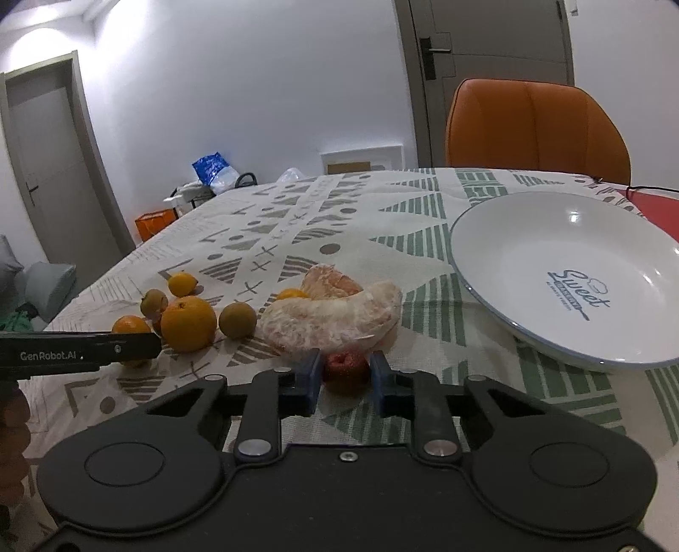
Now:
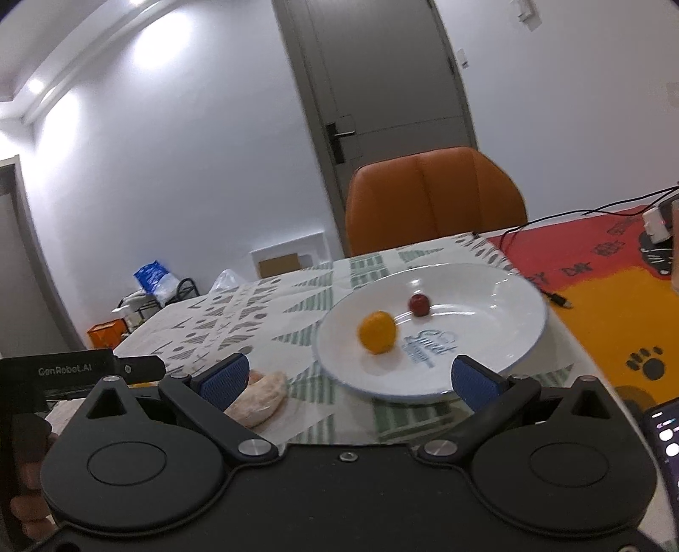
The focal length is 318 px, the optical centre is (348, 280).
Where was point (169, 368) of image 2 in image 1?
[219, 261]
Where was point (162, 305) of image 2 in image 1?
[219, 194]
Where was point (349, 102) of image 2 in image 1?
[447, 20]
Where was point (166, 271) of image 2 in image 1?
[227, 163]
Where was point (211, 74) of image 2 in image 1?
out of view
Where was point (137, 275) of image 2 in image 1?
[195, 165]
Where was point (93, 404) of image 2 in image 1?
on the gripper
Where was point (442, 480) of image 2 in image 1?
on the gripper
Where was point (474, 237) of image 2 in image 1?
[595, 181]
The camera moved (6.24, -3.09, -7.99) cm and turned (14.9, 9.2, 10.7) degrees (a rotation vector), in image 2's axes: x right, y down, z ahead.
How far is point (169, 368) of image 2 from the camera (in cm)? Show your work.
In image 1: (219, 261)
Lens distortion: too large to triangulate
Estimated depth ≈ 35.1 cm
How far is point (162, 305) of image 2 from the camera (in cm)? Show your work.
In image 1: (219, 194)
Lens distortion: too large to triangulate
Estimated depth ≈ 172.8 cm
